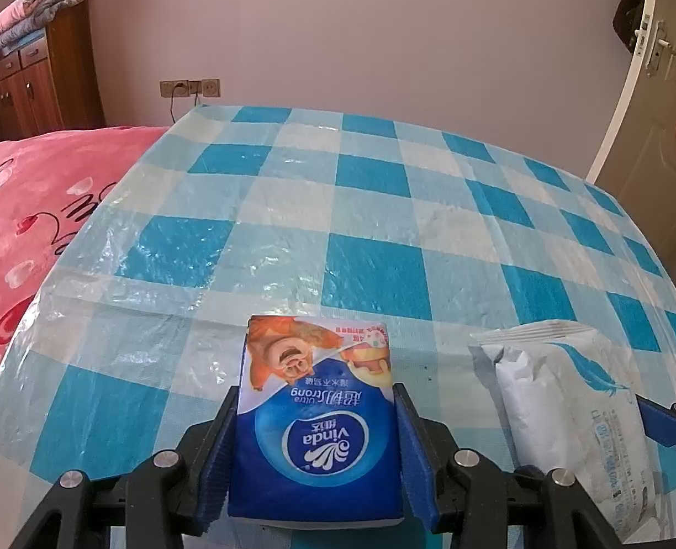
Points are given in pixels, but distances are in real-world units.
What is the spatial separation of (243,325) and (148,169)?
17.1cm

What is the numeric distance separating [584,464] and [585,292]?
156mm

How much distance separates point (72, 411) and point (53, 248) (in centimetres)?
35.4

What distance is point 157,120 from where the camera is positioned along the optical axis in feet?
4.853

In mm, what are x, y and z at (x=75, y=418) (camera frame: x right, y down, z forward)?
(-109, 58, 100)

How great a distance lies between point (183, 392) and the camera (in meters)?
0.121

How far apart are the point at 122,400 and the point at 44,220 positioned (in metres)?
0.445

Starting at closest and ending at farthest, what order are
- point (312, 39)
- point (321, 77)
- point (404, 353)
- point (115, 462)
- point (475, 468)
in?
point (475, 468), point (115, 462), point (404, 353), point (312, 39), point (321, 77)

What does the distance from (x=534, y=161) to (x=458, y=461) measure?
0.433 meters

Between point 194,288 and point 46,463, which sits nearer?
point 46,463

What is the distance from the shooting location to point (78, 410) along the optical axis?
4.07 inches

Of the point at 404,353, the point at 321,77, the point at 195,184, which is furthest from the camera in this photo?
the point at 321,77

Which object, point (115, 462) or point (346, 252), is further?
point (346, 252)

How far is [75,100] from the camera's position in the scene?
1.219 meters

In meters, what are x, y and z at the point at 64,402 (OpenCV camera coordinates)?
(-0.118, 0.053, 0.103)

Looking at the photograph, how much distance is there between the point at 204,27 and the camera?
43.66 inches

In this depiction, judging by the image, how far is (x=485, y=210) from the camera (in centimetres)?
25.3

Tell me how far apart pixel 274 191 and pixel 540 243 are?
209 mm

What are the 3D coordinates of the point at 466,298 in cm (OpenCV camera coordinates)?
(7.2, 1.2, 18.1)

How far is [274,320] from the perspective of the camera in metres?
0.120

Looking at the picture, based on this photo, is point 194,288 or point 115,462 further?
point 194,288

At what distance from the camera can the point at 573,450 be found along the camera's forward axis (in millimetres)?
98

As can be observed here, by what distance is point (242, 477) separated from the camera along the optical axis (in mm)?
83
